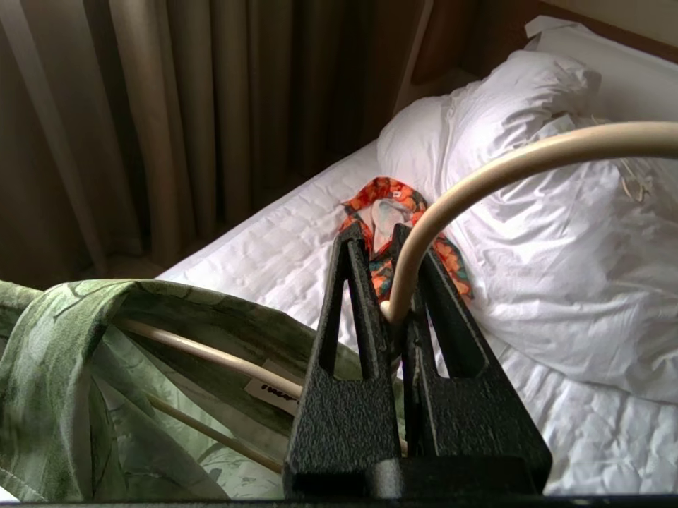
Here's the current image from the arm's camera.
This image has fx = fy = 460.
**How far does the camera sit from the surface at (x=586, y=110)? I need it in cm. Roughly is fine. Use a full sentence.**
The distance between the lens and the surface at (x=586, y=110) is 105 cm.

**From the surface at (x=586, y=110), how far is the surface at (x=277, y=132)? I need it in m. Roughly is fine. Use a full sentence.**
The actual distance between the surface at (x=586, y=110) and the surface at (x=277, y=132) is close to 1.30 m.

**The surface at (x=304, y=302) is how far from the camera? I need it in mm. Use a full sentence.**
Relative to the camera, the surface at (x=304, y=302) sits at a depth of 1022 mm.

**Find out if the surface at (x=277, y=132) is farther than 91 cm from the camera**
yes

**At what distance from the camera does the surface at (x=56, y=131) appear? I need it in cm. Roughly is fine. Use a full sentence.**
In this image, the depth of the surface at (x=56, y=131) is roughly 158 cm.

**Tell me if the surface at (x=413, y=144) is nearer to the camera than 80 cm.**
no

